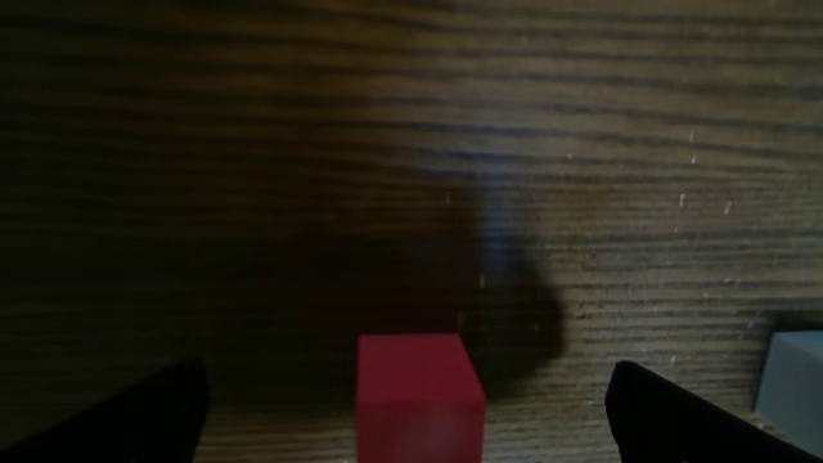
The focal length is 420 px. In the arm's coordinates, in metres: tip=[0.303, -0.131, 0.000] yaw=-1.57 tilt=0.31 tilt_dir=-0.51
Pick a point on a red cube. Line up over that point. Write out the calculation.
Red cube: at (421, 398)
Spot straight below the gripper: (403, 386)
Offset right in the picture ≈ 0.002 m
Offset up in the picture ≈ 0.007 m, ignoring height (the point only appears below the landing spot because of the viewpoint)
Picture right, in the arm's axes = (cos(yaw), sin(yaw)) = (cos(-1.57), sin(-1.57)) = (0.001, -1.000)
Picture up, in the arm's axes = (-sin(yaw), cos(yaw)) = (1.000, 0.001)
Move = offset right * picture right + offset up * picture up = 0.002 * (0.001, -1.000) + 0.007 * (1.000, 0.001) = (0.007, -0.002) m
Goal = tip + move = (0.303, -0.131) + (0.007, -0.002) = (0.310, -0.133) m
Distance to move = sqrt(0.007^2 + (-0.002)^2) = 0.007 m
Already lined up (within 0.02 m)? 0.007 < 0.02, so yes
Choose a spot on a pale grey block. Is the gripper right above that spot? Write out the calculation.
Pale grey block: at (790, 398)
Spot straight below the gripper: (403, 386)
Offset right in the picture ≈ 0.105 m
Offset up in the picture ≈ -0.012 m
Picture right, in the arm's axes = (cos(yaw), sin(yaw)) = (cos(-1.57), sin(-1.57)) = (0.001, -1.000)
Picture up, in the arm's axes = (-sin(yaw), cos(yaw)) = (1.000, 0.001)
Move = offset right * picture right + offset up * picture up = 0.105 * (0.001, -1.000) + (-0.012) * (1.000, 0.001) = (-0.012, -0.105) m
Goal = tip + move = (0.303, -0.131) + (-0.012, -0.105) = (0.291, -0.236) m
Distance to move = sqrt((-0.012)^2 + (-0.105)^2) = 0.106 m
Lined up (within 0.02 m)? 0.106 >= 0.02, so no
